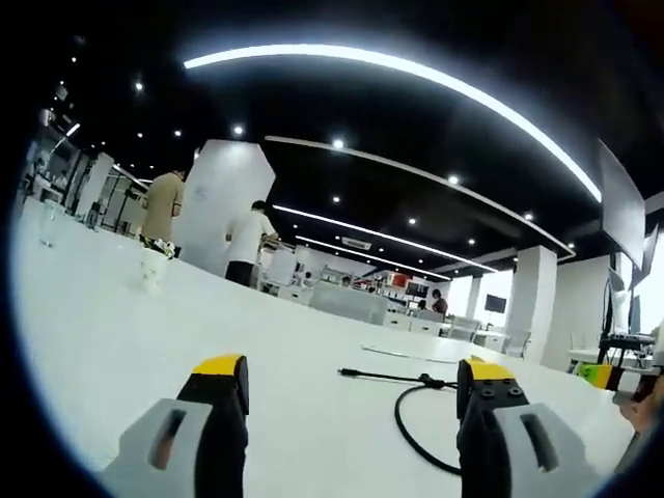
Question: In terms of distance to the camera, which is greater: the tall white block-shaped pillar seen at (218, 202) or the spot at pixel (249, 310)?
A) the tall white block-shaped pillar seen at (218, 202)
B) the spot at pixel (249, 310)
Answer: A

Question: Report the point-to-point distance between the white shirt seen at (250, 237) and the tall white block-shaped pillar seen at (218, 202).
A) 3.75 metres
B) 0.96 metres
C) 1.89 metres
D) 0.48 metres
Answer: B

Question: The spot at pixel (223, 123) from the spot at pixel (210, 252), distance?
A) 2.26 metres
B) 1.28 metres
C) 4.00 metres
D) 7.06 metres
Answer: A

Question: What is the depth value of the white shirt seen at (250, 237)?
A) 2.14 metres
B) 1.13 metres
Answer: A

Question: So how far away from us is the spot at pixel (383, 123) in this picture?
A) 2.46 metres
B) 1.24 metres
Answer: A

